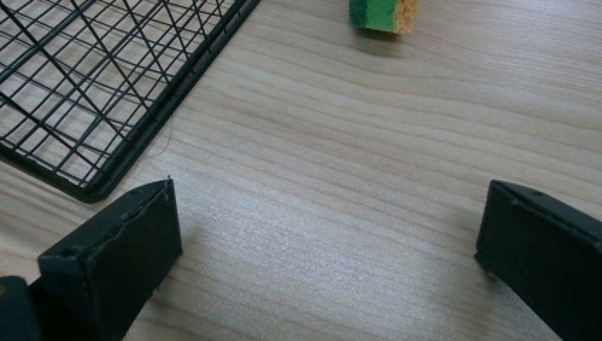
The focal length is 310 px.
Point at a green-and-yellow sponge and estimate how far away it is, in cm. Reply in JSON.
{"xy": [388, 16], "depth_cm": 11.8}
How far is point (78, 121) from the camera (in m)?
0.117
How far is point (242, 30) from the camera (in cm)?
13.9
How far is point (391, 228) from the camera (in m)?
0.097
